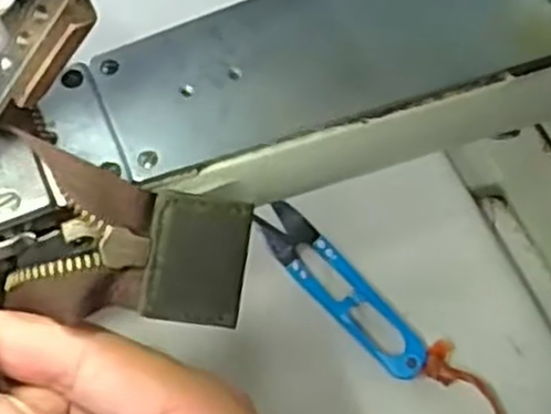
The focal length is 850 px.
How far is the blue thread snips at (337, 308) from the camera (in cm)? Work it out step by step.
Endpoints: (258, 215), (419, 376)
Actual size ~ 9.6 cm
Size in the image = sqrt((419 - 258)**2 + (376 - 215)**2) = 228 px
Depth = focal length * actual size / size in the image = 850 * 9.6 / 228 = 35.8 cm
